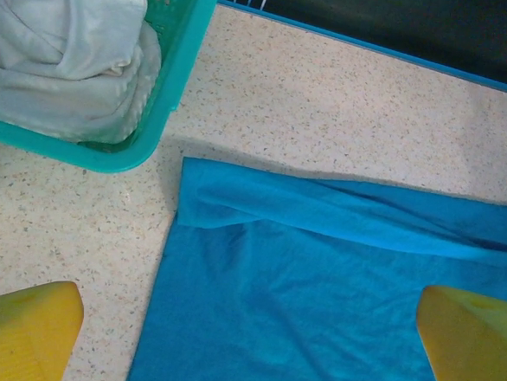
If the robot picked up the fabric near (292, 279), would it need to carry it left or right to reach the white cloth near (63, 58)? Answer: left
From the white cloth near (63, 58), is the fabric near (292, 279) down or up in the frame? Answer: down
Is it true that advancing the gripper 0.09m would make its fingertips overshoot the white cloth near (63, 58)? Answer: nope
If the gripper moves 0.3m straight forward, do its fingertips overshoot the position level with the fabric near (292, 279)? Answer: yep
